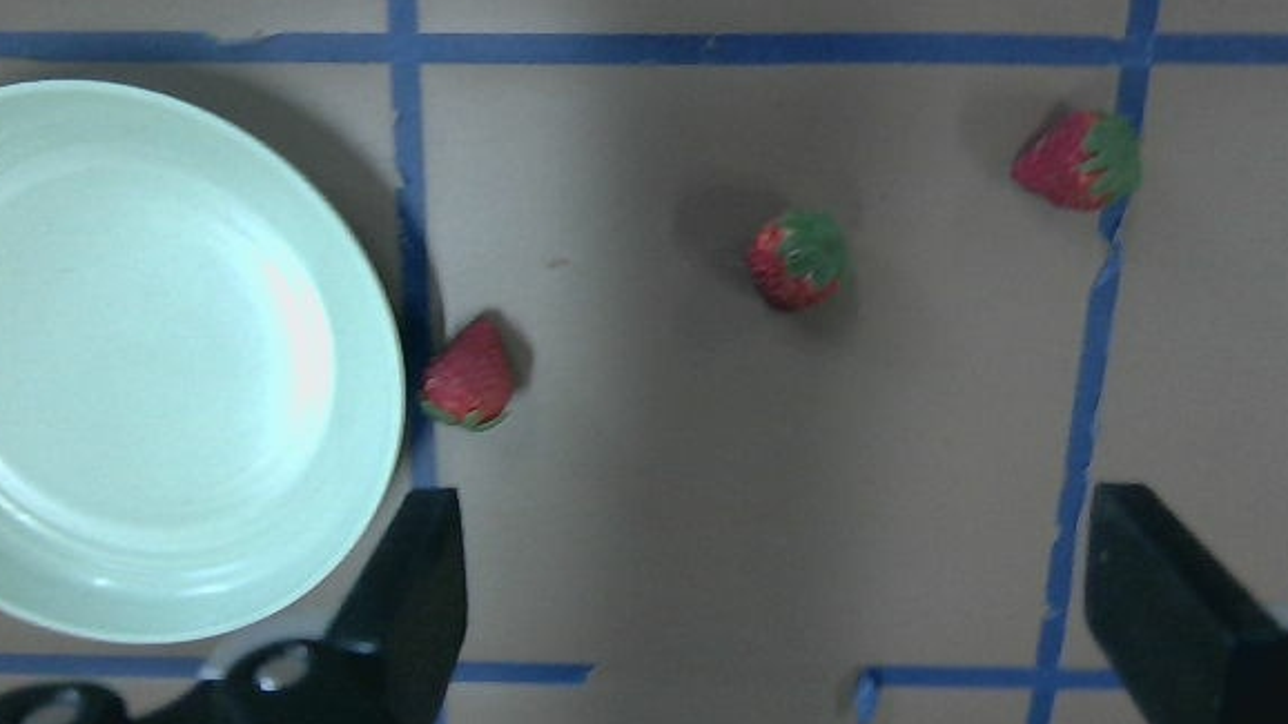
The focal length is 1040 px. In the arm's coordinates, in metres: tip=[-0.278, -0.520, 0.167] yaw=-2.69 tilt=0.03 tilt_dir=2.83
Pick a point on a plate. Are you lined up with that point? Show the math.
Plate: at (186, 366)
Going straight down, the gripper lands at: (731, 244)
Gap right in the picture ≈ -0.190 m
Gap up in the picture ≈ -0.039 m
Picture right, in the arm's axes = (cos(yaw), sin(yaw)) = (cos(-2.69), sin(-2.69)) = (-0.900, -0.436)
Picture up, in the arm's axes = (-sin(yaw), cos(yaw)) = (0.436, -0.900)
Move = gap right × picture right + gap up × picture up = -0.190 × (-0.900, -0.436) + (-0.039) × (0.436, -0.900) = (0.154, 0.118) m
Goal = tip + move = (-0.278, -0.520) + (0.154, 0.118) = (-0.124, -0.402) m
Distance to move = √(0.154² + 0.118²) = 0.194 m
Lined up (within 0.02 m)? 0.194 ≥ 0.02, so no
